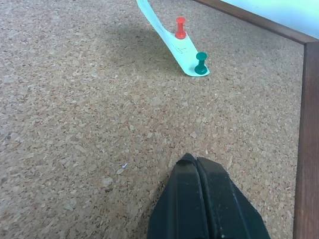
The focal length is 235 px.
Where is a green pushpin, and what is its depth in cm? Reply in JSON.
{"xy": [201, 64], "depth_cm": 14.1}
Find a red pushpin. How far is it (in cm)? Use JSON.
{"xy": [180, 28], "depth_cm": 16.4}
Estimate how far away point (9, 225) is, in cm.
7.7
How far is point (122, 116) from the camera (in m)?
0.114
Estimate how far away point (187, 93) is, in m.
0.134
